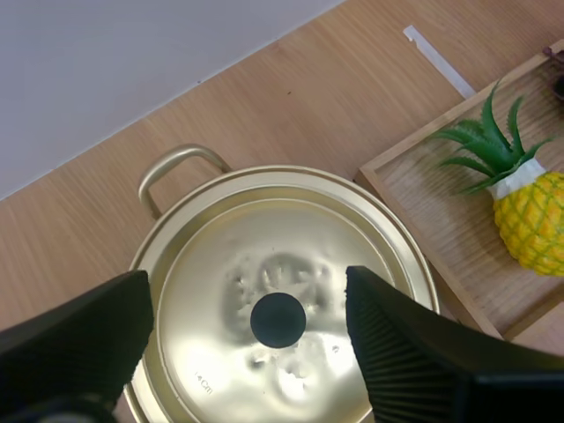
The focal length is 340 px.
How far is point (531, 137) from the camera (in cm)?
27.6
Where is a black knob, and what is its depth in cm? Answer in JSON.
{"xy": [279, 320], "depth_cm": 15.6}
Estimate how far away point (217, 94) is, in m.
0.303
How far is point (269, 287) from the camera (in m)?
0.182
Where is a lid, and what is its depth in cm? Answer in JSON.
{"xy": [265, 256], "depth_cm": 19.0}
